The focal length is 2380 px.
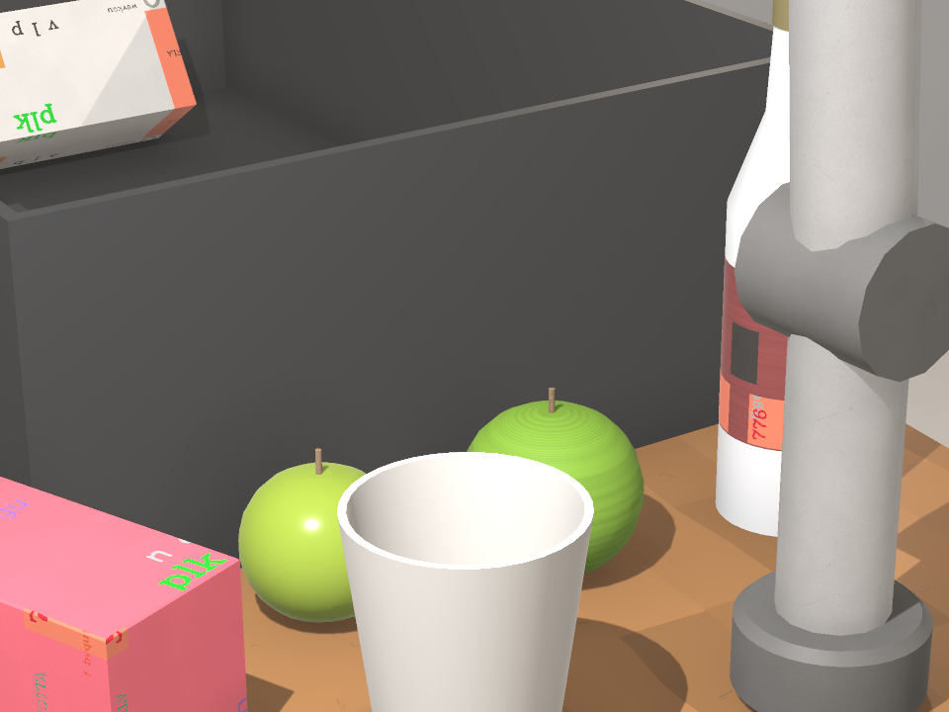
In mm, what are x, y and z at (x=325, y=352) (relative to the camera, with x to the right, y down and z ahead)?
(-60, -1, 966)

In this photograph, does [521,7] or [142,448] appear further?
[521,7]

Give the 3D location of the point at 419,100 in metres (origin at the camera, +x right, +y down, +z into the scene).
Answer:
(-0.032, -0.148, 1.376)

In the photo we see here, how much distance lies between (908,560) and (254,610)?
27.0 centimetres

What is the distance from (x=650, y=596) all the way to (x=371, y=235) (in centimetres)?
18.4

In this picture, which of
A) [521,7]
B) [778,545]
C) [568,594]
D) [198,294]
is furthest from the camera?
[521,7]

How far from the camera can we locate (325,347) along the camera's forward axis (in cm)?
96.5

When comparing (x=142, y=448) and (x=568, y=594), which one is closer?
(x=568, y=594)

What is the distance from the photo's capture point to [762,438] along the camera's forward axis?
0.986 m

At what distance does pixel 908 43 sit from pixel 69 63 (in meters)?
0.735

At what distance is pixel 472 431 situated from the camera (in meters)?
1.023

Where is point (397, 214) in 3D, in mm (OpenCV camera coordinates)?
(-31, -57, 963)

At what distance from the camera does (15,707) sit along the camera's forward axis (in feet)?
2.658

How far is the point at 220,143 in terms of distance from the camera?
147.6cm

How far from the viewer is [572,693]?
0.887 m

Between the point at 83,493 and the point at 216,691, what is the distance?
5.16 inches

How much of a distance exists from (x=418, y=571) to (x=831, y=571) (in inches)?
6.52

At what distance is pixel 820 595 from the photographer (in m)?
0.852

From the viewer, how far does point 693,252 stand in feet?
3.476

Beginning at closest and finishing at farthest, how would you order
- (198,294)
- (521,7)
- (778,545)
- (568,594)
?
(568,594) → (778,545) → (198,294) → (521,7)

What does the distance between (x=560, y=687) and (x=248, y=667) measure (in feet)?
0.485

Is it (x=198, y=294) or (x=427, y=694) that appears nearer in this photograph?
(x=427, y=694)

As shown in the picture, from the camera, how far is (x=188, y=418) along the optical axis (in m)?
0.939
